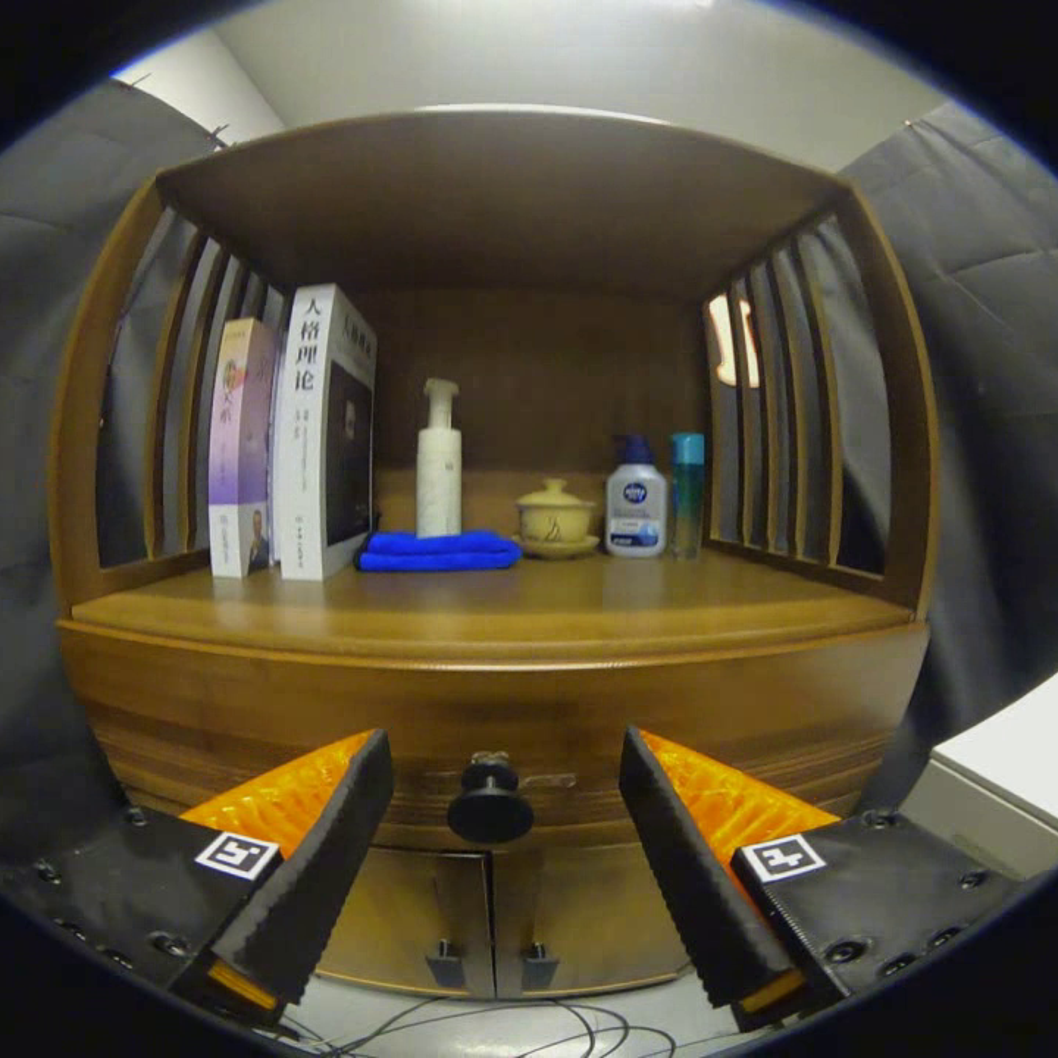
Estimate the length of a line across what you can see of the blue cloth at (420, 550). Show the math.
Physical span ~ 13.1 cm
Edges: (361, 552), (519, 549)
Apparent span = sqrt((519 - 361)**2 + (552 - 549)**2) = 158 px
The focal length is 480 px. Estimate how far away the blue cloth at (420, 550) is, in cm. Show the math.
Depth = focal length * physical span / apparent span = 480 * 13.1 / 158 = 39.8 cm
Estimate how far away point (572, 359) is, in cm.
52.9
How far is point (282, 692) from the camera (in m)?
0.196
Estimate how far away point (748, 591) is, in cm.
30.9
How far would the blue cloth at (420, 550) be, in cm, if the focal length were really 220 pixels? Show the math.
Depth = focal length * physical span / apparent span = 220 * 13.1 / 158 = 18.2 cm
